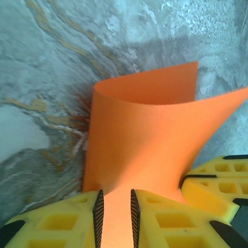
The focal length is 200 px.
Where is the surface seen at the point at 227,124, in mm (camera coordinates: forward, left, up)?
(203, -101, -1)

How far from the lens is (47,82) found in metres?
0.063

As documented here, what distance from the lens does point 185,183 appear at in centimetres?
15.0

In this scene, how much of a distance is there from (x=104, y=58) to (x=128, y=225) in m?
0.092

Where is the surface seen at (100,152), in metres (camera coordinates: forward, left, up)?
(0.083, 0.010, -0.012)

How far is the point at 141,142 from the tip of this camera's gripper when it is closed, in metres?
0.029

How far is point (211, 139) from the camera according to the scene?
0.181 meters

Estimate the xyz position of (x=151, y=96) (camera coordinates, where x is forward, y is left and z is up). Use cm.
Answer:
(10.1, -1.3, 1.3)

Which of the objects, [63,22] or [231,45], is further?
[231,45]

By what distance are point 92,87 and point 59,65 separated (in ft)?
0.052

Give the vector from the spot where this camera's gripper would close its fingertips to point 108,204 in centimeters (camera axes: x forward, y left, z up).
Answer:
(0.6, 0.4, -0.4)

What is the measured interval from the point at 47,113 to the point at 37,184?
1.02 inches

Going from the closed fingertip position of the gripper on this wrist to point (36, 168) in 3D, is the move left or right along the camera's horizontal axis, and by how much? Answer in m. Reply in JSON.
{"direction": "left", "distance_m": 0.027}

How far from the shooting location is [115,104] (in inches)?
3.10

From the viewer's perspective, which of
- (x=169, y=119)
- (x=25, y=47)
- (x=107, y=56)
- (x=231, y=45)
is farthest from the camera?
(x=231, y=45)

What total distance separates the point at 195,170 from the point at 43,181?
0.119 meters

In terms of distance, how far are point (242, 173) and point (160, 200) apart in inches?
3.69

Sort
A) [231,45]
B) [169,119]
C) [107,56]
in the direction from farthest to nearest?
[231,45] > [169,119] > [107,56]

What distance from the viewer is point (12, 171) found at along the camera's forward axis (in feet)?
0.204

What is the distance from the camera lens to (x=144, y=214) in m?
0.067

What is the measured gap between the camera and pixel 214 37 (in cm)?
13.8

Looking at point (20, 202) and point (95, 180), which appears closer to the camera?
point (20, 202)

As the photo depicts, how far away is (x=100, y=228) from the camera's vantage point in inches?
3.37

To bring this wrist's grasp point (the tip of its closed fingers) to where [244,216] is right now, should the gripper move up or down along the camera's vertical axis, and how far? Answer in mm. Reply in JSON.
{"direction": "down", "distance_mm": 19}

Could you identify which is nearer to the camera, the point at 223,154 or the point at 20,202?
the point at 20,202

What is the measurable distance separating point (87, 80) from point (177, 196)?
124 millimetres

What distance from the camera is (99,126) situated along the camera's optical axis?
79 mm
